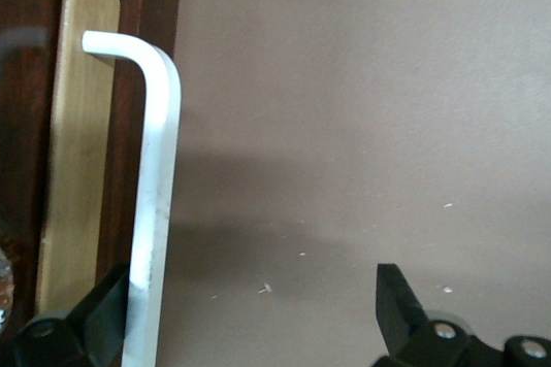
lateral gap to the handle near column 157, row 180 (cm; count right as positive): -3.1
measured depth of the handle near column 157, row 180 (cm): 13.2
